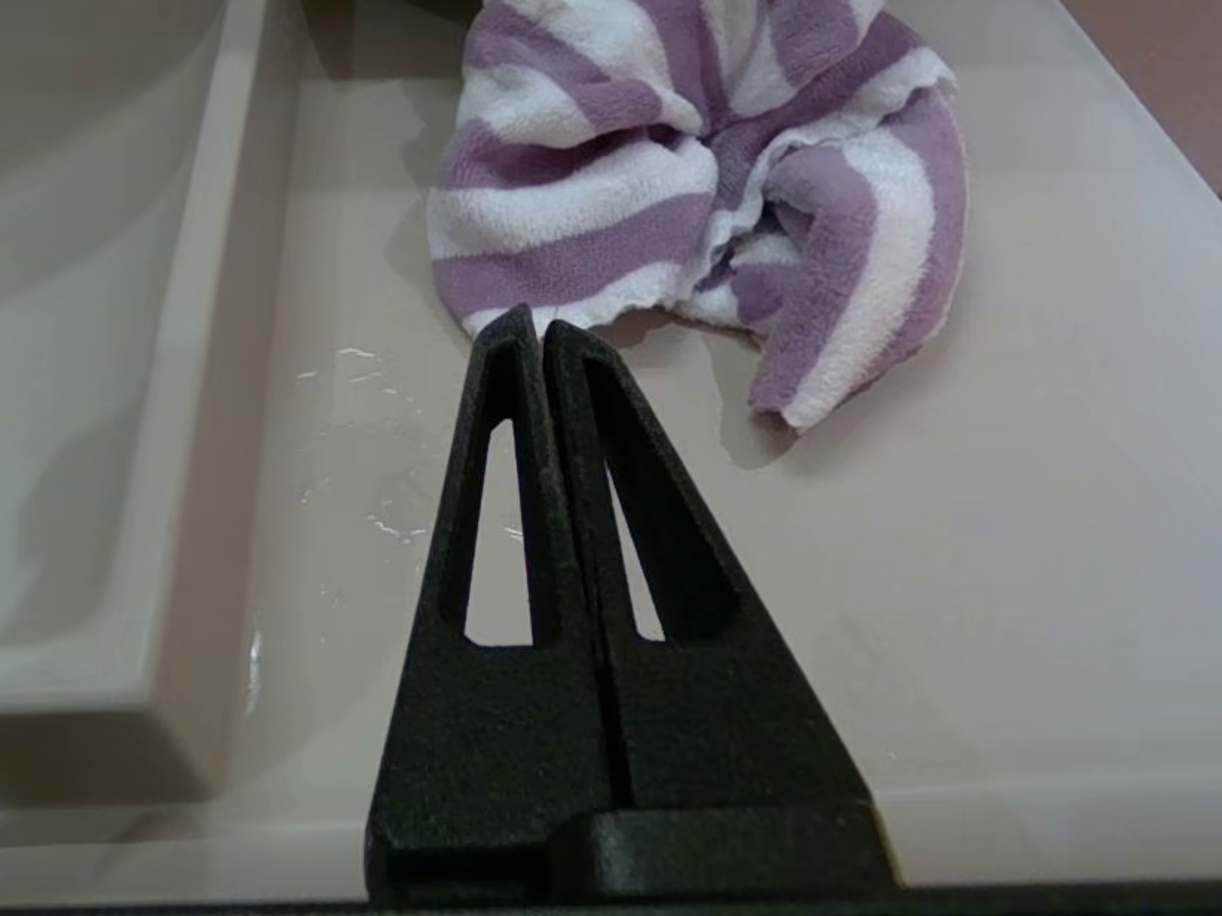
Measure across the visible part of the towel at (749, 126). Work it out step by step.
Real span ≈ 16.5 cm
Edge pixels: (465, 64), (964, 173)
Apparent span = √((964 - 465)² + (173 - 64)²) = 511 px
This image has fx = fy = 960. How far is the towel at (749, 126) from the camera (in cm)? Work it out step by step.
Depth = focal length · real span / apparent span = 960 · 16.5 / 511 = 31.0 cm
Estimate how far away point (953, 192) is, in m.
0.301
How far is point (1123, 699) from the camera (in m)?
0.239
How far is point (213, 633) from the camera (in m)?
0.236
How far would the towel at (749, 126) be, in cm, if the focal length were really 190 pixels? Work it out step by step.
Depth = focal length · real span / apparent span = 190 · 16.5 / 511 = 6.1 cm
